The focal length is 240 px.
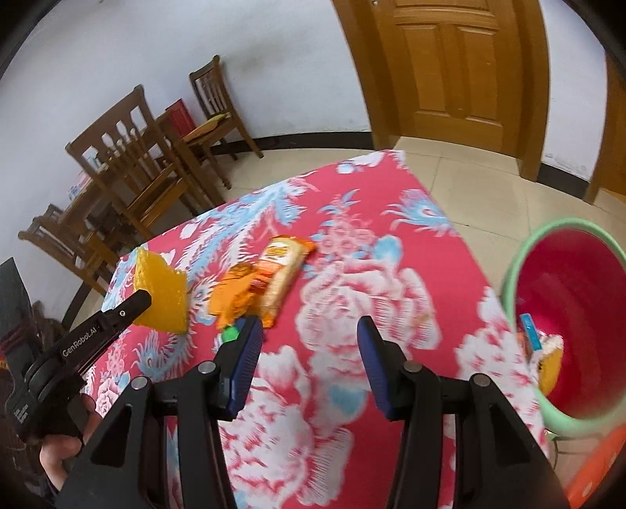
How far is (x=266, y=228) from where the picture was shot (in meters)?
0.292

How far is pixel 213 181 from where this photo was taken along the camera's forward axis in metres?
1.722

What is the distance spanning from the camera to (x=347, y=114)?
123.2 centimetres

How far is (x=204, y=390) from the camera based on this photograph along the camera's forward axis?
2.54 inches

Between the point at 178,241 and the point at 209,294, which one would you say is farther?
the point at 178,241

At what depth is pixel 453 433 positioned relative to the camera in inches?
4.23

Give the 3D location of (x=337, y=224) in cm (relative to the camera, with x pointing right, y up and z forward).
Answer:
(2.8, 3.9, 25.8)

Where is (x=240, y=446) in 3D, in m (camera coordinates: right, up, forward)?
(-0.057, -0.149, 0.143)

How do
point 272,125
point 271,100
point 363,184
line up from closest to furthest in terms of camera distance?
point 363,184
point 271,100
point 272,125

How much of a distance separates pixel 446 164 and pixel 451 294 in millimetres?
1216

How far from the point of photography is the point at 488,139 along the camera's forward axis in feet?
3.192

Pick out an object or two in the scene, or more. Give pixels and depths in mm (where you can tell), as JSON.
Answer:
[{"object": "bin", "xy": [520, 259]}, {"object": "orange snack wrapper", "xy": [280, 270], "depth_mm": 215}]

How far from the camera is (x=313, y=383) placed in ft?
0.536

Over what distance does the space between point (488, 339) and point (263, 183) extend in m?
1.543

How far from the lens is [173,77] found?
1391 millimetres

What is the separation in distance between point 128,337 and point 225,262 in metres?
0.192

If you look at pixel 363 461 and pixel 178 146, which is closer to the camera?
pixel 363 461

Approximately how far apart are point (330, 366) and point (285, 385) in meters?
0.038
